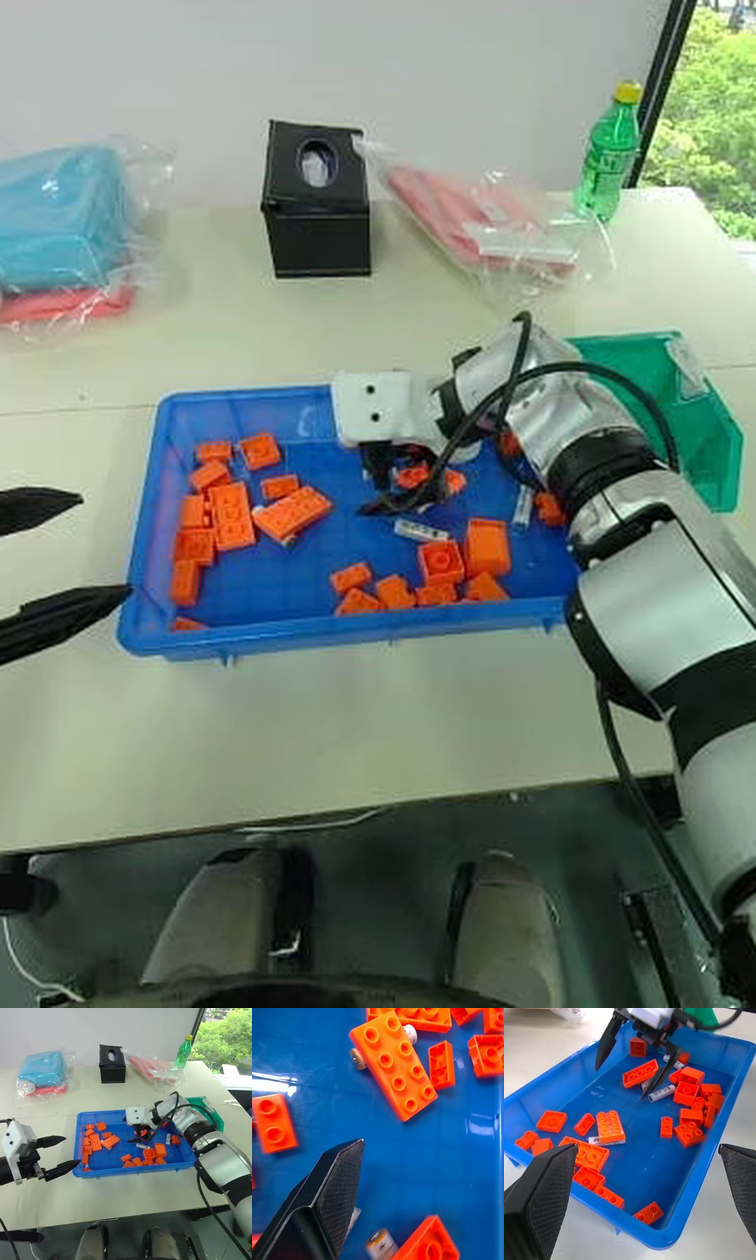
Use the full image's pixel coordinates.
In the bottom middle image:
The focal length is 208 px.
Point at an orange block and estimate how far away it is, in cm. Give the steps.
Pixel: (393, 1064)
Opposite edges: (370, 1021), (417, 1111)
Apparent size = √((417 - 370)² + (1111 - 1021)²) = 102 px
Real size ≈ 6.3 cm
Depth = focal length · real size / apparent size = 208 · 6.3 / 102 = 12.8 cm
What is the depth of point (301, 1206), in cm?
5.6
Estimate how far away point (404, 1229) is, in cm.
13.5
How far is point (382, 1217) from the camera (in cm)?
13.1
